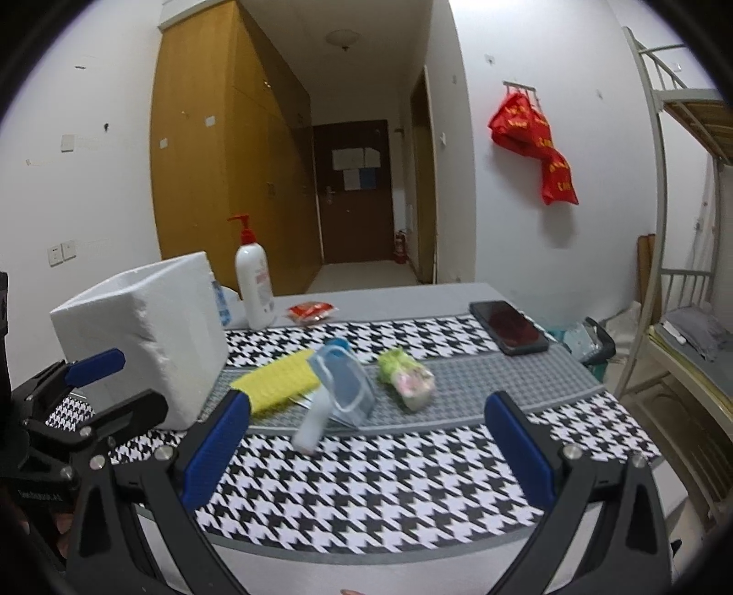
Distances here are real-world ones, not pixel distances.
The straight-line distance between the point at (424, 481) and the point at (334, 271) is 360.8 cm.
The depth of the point at (333, 205) is 372.2 cm.
The extra depth of the point at (334, 271) over the point at (424, 481) is 351.2 cm.
From the point at (544, 193) to the point at (493, 519) it is 146.9 cm.
The image puts the point at (533, 220) at a depth of 122.8 cm.
In camera coordinates, the point at (460, 96) has a depth of 110.1 cm.
The point at (493, 519) is at a depth of 14.6 cm.
Along the camera's viewing axis, the point at (544, 193) is 112.3 cm out.
